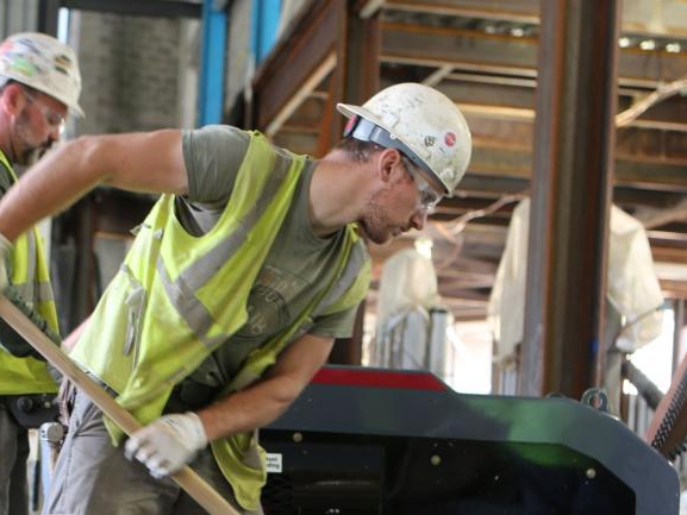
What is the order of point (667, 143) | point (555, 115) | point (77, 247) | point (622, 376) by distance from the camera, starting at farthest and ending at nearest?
1. point (77, 247)
2. point (667, 143)
3. point (622, 376)
4. point (555, 115)

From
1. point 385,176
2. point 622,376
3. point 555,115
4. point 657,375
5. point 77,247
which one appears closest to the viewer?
point 385,176

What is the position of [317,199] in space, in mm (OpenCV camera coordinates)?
(-59, -130, 2798)

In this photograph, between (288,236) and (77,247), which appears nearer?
(288,236)

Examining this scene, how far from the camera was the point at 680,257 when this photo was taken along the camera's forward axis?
2001 centimetres

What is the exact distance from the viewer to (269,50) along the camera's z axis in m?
12.9

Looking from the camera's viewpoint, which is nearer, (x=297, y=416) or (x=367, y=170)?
(x=367, y=170)

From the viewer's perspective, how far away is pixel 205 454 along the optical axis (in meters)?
2.98

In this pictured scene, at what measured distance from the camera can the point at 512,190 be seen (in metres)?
14.8

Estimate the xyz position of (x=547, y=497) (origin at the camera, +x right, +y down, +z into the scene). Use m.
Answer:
(0.64, 0.76, 4.01)

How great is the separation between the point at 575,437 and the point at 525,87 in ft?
29.4

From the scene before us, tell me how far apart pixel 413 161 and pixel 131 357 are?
30.6 inches

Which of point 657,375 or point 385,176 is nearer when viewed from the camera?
point 385,176

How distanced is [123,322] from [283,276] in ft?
1.26

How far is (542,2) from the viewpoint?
664 centimetres

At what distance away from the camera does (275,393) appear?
9.86ft

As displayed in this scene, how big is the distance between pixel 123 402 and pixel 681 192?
13.8 metres

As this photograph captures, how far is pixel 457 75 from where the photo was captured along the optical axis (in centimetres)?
1203

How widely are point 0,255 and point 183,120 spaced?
16.1 meters

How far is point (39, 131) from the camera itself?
3812 millimetres

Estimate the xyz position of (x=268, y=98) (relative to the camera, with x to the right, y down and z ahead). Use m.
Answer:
(-0.77, -1.64, 12.94)

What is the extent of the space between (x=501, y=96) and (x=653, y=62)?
1991 millimetres

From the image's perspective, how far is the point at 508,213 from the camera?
57.7ft
